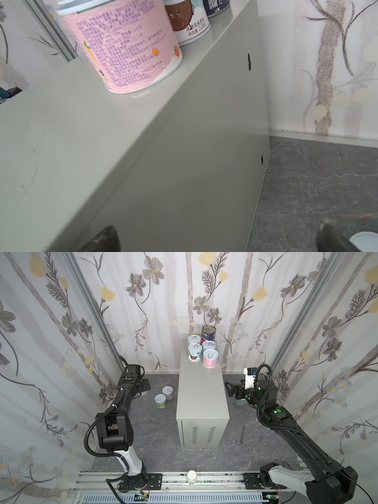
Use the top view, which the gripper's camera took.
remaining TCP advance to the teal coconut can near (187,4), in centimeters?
16.1 centimeters
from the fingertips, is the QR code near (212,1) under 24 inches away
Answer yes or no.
yes
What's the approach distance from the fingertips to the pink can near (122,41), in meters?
0.089 meters
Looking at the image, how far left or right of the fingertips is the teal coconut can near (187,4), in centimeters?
left: 2.7 centimeters
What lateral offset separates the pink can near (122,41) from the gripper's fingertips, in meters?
left: 0.064 meters
